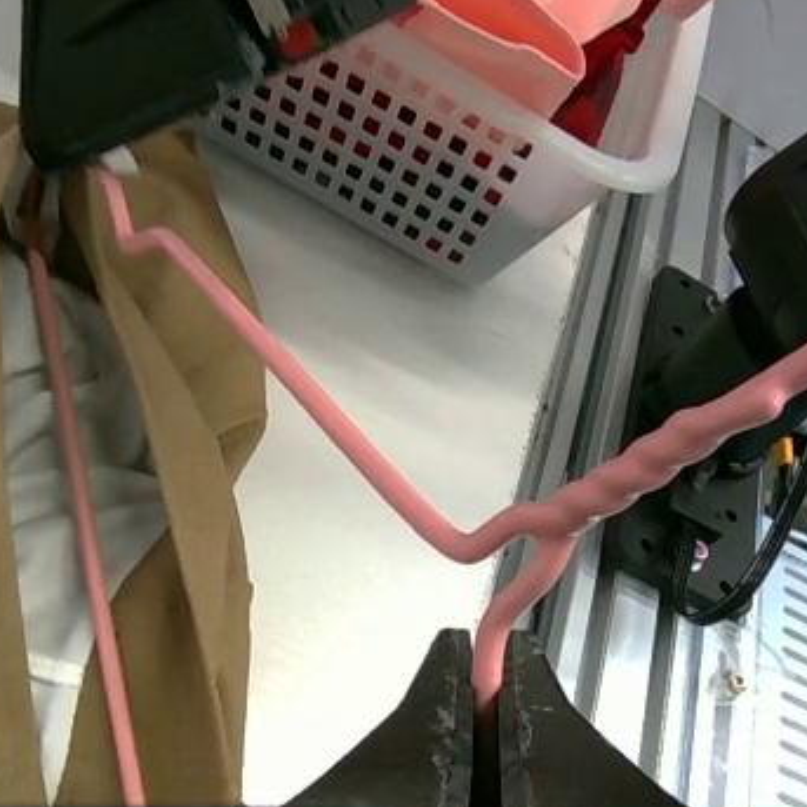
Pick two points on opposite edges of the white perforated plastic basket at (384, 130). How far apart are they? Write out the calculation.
Physical span ≈ 17.3 cm
Opposite edges: (255, 163), (682, 141)
Span in the image = √((682 - 255)² + (163 - 141)²) = 428 px
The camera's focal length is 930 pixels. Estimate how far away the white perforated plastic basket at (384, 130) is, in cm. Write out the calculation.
Distance from the camera = focal length × physical span / span in the image = 930 × 17.3 / 428 = 37.6 cm
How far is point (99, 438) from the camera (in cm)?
27.4
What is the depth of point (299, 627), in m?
0.302
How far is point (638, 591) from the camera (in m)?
0.380
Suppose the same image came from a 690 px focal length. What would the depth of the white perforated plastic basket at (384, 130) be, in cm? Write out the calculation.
Distance from the camera = focal length × physical span / span in the image = 690 × 17.3 / 428 = 27.9 cm
